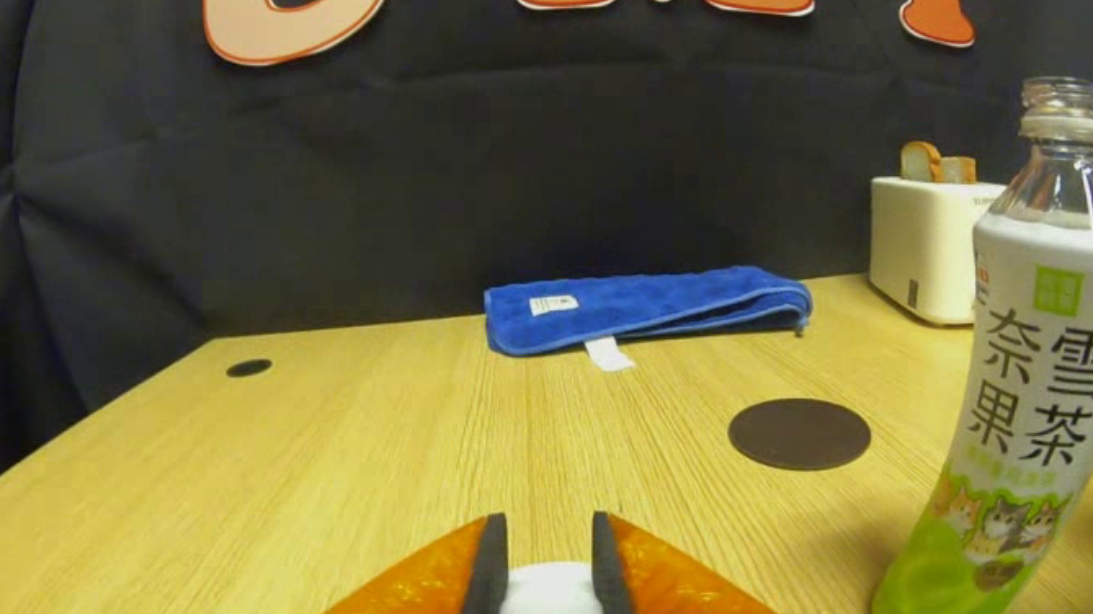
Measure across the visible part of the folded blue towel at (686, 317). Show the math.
Real size ~ 33.5 cm
Edge pixels: (487, 332), (812, 308)
Size in pixels = sqrt((812 - 487)**2 + (332 - 308)**2) = 326 px
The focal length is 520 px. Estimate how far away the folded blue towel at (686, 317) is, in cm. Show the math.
Distance from the camera = focal length * real size / size in pixels = 520 * 33.5 / 326 = 53.4 cm
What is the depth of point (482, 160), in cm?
56.9
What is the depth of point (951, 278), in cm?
39.8
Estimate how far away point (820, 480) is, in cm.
24.7
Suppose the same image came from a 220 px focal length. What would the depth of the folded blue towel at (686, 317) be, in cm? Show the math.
Distance from the camera = focal length * real size / size in pixels = 220 * 33.5 / 326 = 22.6 cm
